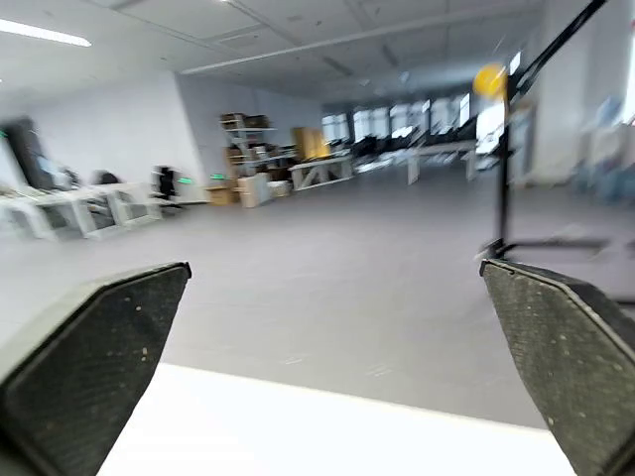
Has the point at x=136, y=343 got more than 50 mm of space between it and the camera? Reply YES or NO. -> YES.
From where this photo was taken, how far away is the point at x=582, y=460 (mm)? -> 61
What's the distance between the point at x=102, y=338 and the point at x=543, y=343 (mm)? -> 101
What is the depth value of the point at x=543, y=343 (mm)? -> 72
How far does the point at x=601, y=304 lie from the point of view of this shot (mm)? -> 60
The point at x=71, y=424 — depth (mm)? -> 62
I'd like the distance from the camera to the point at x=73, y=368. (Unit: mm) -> 62
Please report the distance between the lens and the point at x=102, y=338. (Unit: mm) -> 66
